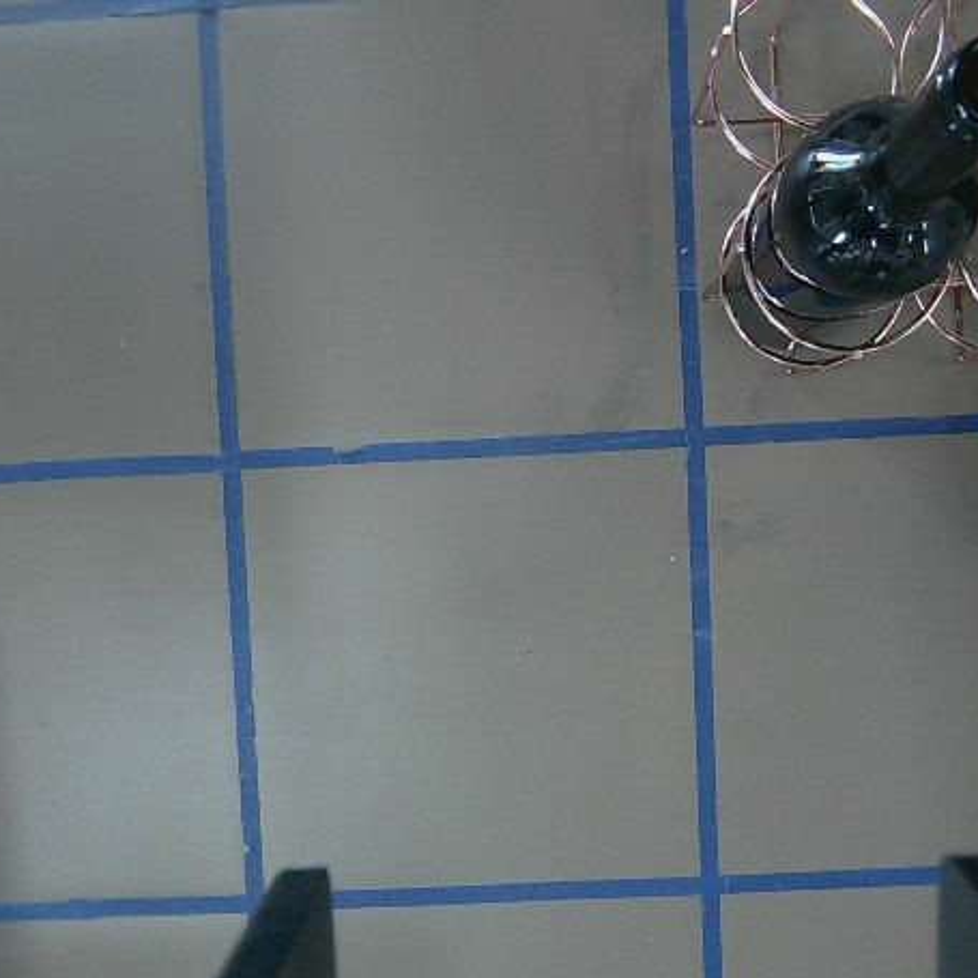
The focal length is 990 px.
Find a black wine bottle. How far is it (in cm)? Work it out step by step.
Position in the image: (873, 209)
Edge pixels: (860, 101), (945, 267)
Apparent size = sqrt((945 - 860)**2 + (267 - 101)**2) = 186 px
Physical size ~ 6.6 cm
Distance from the camera = focal length * physical size / apparent size = 990 * 6.6 / 186 = 35.1 cm
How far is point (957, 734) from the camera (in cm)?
52.6
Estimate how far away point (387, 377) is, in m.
0.521
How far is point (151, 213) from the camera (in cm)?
51.8
